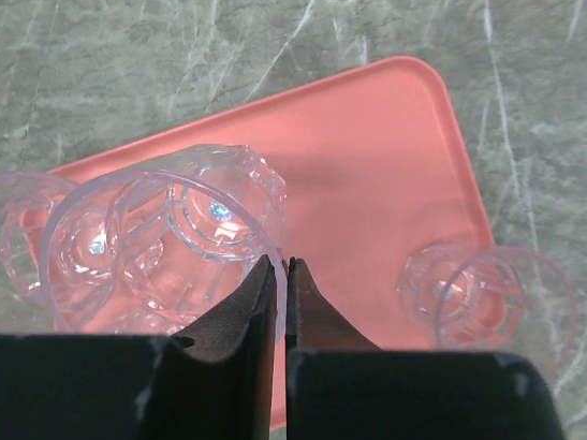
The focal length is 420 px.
Operator: depth from camera for the point at [455, 299]
(in centimetres) Answer in a sentence.
Robot: The distance between the lens and the point at [455, 299] is 31.4 cm.
Operator: How far away does the point at [339, 63] sit from the point where this was shot in centimetres? Answer in a sentence.
Robot: The distance from the camera to the point at [339, 63] comes out to 30.1 cm.
Operator: Work out how far the point at [321, 299] is from the camera's viewpoint. (in centimetres) Answer in a sentence.
Robot: The distance from the camera to the point at [321, 299] is 10.3 cm.
Operator: Work out how far the point at [566, 346] is from the camera's viewpoint. (in centimetres) Answer in a sentence.
Robot: Relative to the camera, the point at [566, 346] sits at a depth of 32.9 cm.
Operator: How far does the camera sit from the point at [350, 172] in centimetres? Answer in a sentence.
Robot: From where the picture was taken, the point at [350, 172] is about 30.2 cm away.
